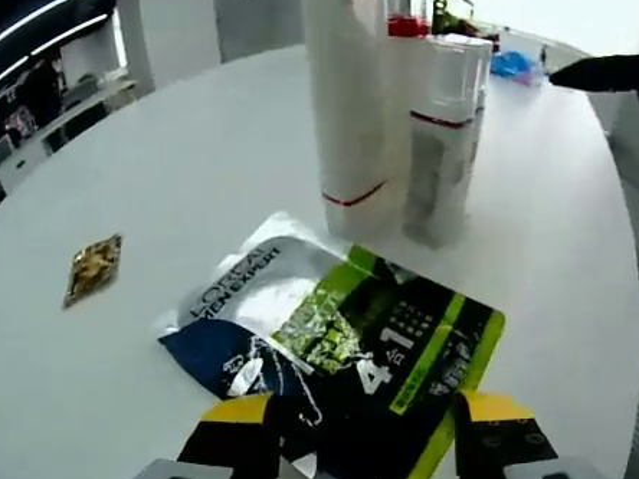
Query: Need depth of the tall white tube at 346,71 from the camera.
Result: 4.6 in.
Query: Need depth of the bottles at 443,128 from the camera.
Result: 5.0 in.
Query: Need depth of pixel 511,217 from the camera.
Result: 7.6 in.
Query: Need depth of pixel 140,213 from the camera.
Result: 9.9 in.
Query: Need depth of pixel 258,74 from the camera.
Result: 25.7 in.
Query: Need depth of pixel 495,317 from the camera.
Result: 5.3 in.
